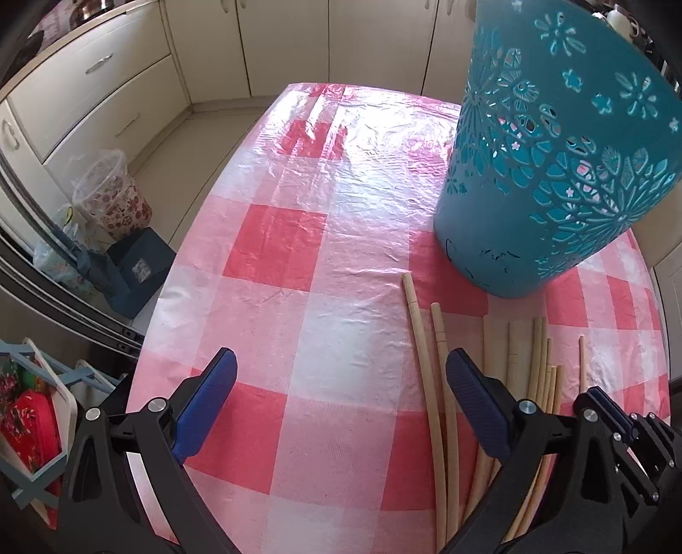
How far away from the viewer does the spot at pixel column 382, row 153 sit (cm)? 20.2 centimeters.
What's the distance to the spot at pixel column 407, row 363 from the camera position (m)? 0.129 meters.
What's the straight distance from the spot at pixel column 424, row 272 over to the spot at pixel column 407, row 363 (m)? 0.056 meters.
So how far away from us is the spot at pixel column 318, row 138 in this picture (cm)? 20.6 centimeters.
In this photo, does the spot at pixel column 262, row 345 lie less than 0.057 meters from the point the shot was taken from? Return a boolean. False
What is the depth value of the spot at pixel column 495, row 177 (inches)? 3.7 inches.
